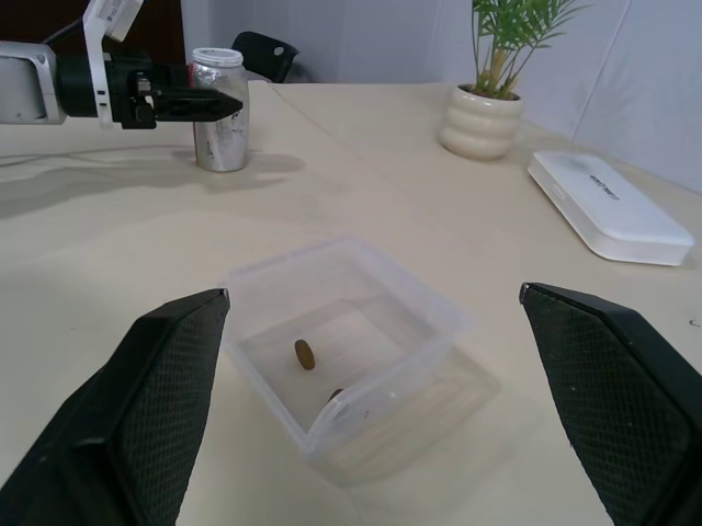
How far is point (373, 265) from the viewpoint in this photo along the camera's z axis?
318 mm

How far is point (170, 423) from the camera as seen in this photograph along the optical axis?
0.069m

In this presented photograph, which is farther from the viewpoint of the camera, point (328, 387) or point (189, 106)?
point (189, 106)

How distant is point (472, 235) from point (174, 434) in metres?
0.346

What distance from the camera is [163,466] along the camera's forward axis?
66 mm

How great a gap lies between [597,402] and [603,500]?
16mm

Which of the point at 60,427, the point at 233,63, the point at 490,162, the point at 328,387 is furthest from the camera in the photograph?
the point at 490,162

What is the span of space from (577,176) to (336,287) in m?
0.322

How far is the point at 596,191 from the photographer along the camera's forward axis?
0.434 m

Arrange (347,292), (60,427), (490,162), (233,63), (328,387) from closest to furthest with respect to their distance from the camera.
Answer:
(60,427) < (328,387) < (347,292) < (233,63) < (490,162)

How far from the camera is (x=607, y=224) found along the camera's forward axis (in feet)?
1.248

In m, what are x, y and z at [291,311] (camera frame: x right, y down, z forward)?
(-0.034, 0.033, 0.275)

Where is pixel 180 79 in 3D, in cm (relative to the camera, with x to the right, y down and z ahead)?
(-14.2, -15.6, 37.0)

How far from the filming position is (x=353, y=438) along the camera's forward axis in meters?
0.202

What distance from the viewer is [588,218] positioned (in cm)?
39.2

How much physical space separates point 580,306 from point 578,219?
0.371 meters

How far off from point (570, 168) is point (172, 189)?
42.0 centimetres

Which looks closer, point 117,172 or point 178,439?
point 178,439

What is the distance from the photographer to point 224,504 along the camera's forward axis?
0.168 m

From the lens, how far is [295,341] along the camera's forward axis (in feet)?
0.834

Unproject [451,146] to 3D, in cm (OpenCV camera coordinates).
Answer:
(13.6, -14.6, 54.9)

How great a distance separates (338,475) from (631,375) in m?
0.151

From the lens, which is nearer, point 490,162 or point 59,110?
point 59,110
